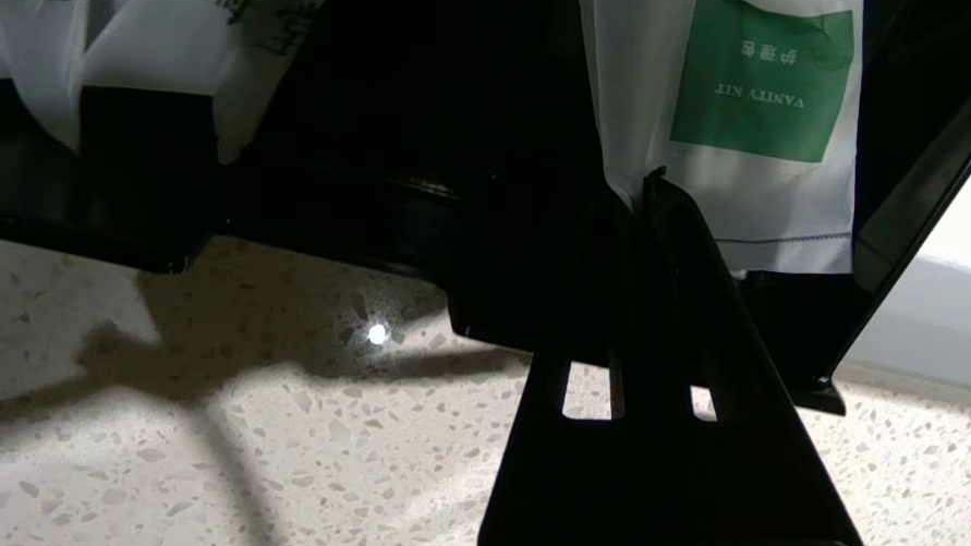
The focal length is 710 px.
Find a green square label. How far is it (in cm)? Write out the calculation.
Pixel: (738, 98)
Endpoints: (684, 60), (844, 92)
Size in pixels = sqrt((844 - 684)^2 + (92 - 60)^2) = 163 px
Actual size: about 3.2 cm
Depth = focal length * actual size / size in pixels = 710 * 3.2 / 163 = 13.9 cm
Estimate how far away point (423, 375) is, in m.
0.19
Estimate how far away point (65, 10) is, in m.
0.10
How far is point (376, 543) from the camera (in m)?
0.21
